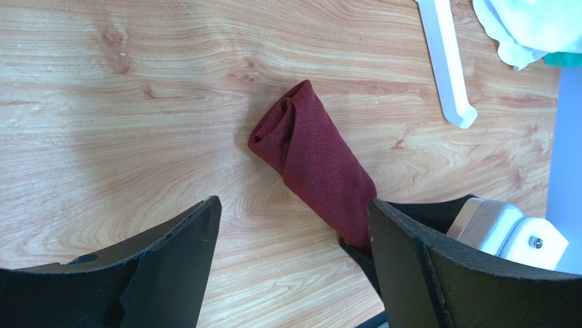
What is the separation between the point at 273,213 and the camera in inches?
10.14

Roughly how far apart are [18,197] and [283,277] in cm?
19.9

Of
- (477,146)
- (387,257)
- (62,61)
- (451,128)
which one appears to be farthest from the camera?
(477,146)

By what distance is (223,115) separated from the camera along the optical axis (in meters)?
0.223

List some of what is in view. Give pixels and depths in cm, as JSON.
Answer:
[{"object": "napkin", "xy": [314, 161], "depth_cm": 23.5}]

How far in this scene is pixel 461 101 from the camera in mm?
362

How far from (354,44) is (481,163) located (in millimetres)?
308

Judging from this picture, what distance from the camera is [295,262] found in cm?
27.7

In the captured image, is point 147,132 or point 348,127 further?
point 348,127

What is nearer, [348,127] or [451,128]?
[348,127]

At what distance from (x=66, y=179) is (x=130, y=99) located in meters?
0.061

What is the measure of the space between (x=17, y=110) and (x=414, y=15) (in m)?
0.360

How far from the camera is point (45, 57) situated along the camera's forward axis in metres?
0.163

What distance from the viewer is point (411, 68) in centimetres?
33.7

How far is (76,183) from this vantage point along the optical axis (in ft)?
0.582

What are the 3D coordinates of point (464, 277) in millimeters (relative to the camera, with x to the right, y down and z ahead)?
(37, 24, 65)

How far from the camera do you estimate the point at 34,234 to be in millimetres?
170

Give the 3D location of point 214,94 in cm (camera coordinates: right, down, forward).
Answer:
(-5.9, -5.3, 21.8)
